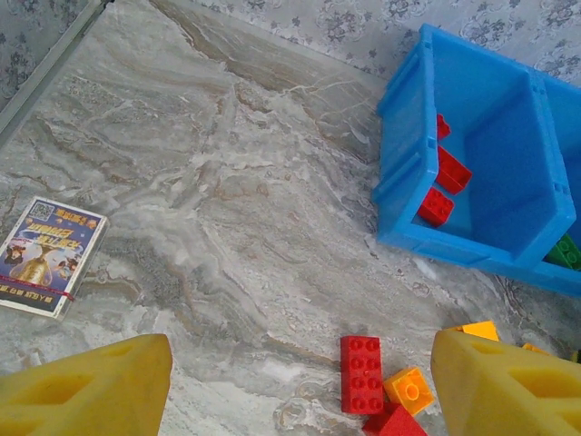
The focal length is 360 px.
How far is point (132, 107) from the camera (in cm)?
37.5
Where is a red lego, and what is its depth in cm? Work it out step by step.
Position in the image: (361, 390)
Opposite edges: (342, 375), (382, 374)
Apparent size = sqrt((382 - 342)^2 + (375 - 374)^2) = 40 px
Real size ≈ 3.6 cm
Depth = focal length * real size / apparent size = 360 * 3.6 / 40 = 32.4 cm
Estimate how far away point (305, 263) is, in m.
0.360
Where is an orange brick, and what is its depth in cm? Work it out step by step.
Position in the image: (406, 388)
Opposite edges: (398, 373), (420, 410)
Apparent size = sqrt((420 - 398)^2 + (410 - 373)^2) = 43 px
Real size ≈ 3.6 cm
Depth = focal length * real size / apparent size = 360 * 3.6 / 43 = 30.1 cm
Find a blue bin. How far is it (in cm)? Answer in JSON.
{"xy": [507, 113], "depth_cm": 43.5}
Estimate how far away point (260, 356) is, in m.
0.312
